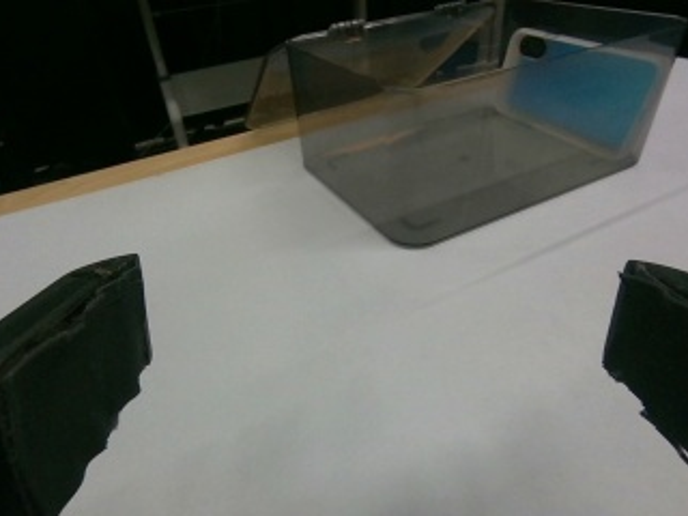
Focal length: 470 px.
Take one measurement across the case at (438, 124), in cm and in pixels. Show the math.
Physical size ≈ 25.5 cm
Opposite edges: (303, 148), (663, 85)
Size in pixels = √((663 − 303)² + (148 − 85)²) = 365 px
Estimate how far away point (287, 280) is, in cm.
27.7
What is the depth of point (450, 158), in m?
0.259
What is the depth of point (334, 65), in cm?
27.8
